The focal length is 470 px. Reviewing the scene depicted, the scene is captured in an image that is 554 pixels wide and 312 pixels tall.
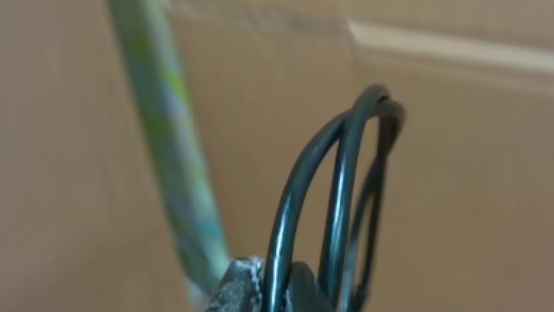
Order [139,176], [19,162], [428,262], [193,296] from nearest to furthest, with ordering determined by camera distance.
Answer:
[19,162] < [428,262] < [139,176] < [193,296]

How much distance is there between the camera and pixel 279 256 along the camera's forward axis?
9.0cm

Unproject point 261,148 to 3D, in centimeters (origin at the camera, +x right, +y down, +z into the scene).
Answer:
(-1.7, -1.0, 51.7)

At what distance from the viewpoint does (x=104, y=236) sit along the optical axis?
508 millimetres

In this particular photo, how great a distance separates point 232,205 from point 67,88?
10.48 inches

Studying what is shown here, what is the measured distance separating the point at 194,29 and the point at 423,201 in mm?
275

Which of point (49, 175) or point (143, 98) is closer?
point (49, 175)

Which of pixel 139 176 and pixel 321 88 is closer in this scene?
pixel 321 88

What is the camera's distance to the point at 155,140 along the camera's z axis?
53.1 cm

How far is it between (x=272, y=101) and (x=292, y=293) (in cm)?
39.2

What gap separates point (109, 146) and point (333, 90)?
23.7 centimetres

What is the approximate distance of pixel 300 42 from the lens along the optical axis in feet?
1.308

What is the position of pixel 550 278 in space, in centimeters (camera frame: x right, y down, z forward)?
(22.8, 10.2, 39.8)

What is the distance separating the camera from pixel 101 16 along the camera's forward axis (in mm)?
432

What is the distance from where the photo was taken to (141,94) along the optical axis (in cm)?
49.6

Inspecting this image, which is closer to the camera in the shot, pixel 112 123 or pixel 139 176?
pixel 112 123

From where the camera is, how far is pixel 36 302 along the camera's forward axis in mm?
461

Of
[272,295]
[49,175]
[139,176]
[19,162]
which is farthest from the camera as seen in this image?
[139,176]

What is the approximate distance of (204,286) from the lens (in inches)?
26.12

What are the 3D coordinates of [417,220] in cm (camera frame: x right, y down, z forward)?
(13.2, 6.0, 44.8)

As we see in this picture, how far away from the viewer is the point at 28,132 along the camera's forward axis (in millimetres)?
407

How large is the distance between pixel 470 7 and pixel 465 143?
112mm

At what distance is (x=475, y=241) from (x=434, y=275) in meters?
0.073
